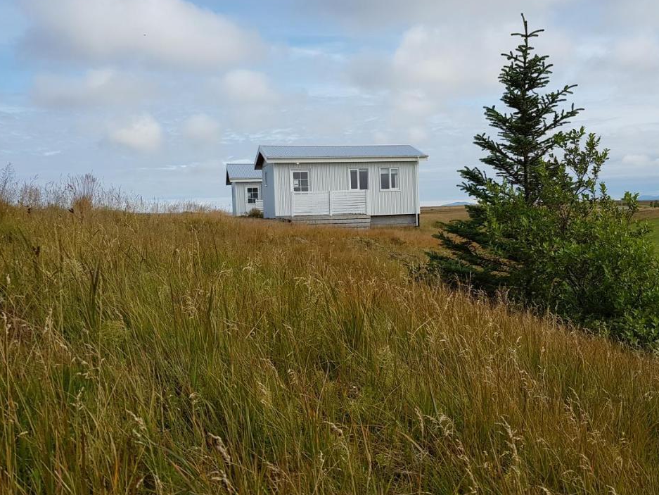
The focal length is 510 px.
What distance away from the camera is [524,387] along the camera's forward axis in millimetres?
3109

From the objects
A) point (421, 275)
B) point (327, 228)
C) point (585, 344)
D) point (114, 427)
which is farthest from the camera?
point (327, 228)

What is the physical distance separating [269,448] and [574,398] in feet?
7.03

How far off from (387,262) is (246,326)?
20.9 feet

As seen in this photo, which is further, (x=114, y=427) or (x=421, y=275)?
(x=421, y=275)

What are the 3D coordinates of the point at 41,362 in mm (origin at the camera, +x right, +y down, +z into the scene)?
(-1399, 558, 2636)

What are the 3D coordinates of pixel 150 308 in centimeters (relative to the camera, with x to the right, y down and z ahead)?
(-127, 43, 379)

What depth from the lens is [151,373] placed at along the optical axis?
2.99m

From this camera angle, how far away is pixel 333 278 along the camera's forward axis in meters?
5.25

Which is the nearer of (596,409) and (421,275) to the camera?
(596,409)

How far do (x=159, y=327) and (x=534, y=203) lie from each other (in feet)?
25.3

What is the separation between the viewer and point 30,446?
2193 mm

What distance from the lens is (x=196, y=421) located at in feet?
8.38

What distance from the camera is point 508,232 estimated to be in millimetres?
8739

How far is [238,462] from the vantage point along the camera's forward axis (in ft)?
7.01

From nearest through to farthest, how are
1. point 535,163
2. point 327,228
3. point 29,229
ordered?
point 29,229
point 535,163
point 327,228

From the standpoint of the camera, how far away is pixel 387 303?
474cm

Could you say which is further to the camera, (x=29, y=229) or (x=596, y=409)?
(x=29, y=229)

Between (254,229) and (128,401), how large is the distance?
11.6 meters

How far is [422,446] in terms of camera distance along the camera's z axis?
8.82 ft

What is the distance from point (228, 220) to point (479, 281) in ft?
31.5

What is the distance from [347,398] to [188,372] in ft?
3.03

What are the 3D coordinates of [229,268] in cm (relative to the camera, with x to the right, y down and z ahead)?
(-100, 21, 529)
